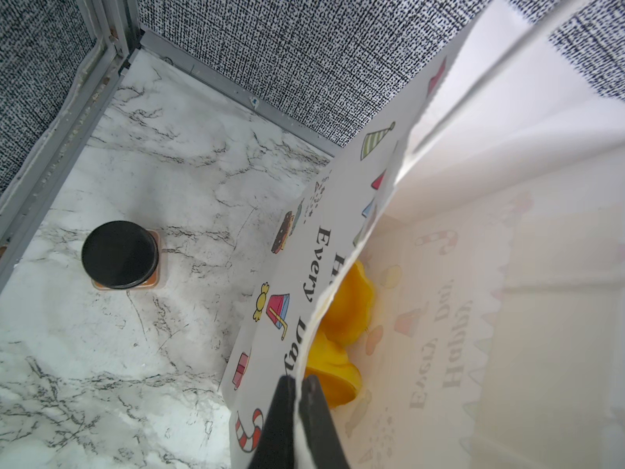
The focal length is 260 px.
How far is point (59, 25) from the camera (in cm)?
27.9
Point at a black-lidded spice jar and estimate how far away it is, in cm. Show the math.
Position in the image: (119, 253)
Endpoints: (120, 220), (121, 289)
Apparent size = sqrt((121 - 120)^2 + (289 - 220)^2) = 69 px
True size ≈ 4.3 cm
Depth = focal length * true size / apparent size = 260 * 4.3 / 69 = 16.2 cm
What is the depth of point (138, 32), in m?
0.33
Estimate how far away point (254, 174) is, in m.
0.33
